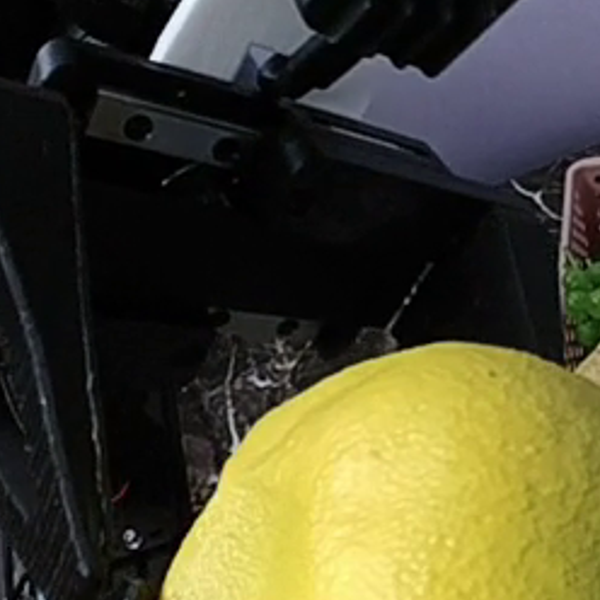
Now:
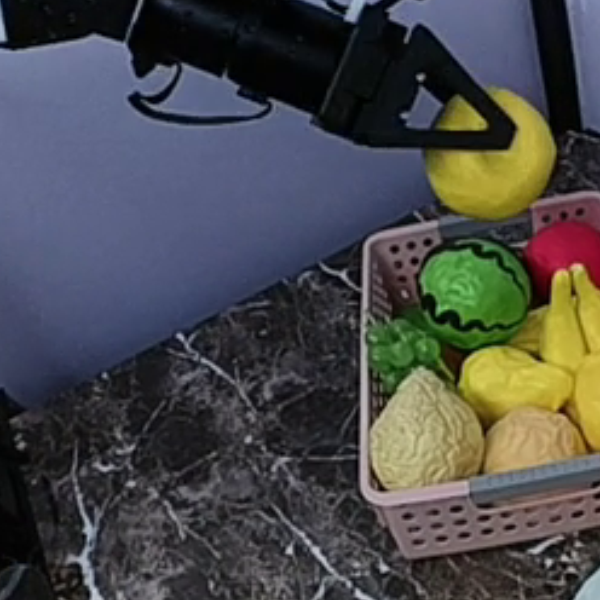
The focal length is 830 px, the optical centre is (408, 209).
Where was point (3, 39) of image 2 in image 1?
moved
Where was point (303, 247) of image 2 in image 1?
[495, 161]
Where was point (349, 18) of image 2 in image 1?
moved
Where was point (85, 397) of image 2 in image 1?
hidden
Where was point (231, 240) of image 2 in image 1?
hidden
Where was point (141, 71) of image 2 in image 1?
moved
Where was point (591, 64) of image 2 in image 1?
out of view
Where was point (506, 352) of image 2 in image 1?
out of view
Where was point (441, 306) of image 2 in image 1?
out of view
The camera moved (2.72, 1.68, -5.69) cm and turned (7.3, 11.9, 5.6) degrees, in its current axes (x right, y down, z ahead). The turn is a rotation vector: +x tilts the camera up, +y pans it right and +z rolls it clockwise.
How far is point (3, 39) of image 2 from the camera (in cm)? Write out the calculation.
Match in image 1: it moved, so can't triangulate
Depth by eye ≈ 38.0 cm
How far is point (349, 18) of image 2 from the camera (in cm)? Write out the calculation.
Match in image 1: it moved, so can't triangulate
Depth by eye ≈ 42.6 cm
